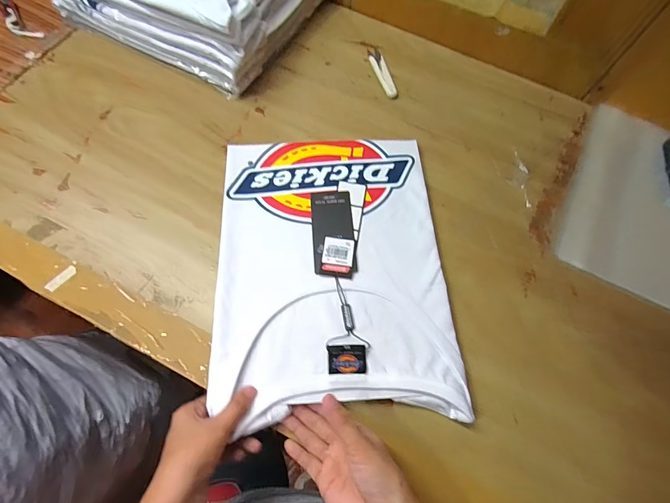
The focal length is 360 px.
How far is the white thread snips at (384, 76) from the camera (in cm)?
54.4
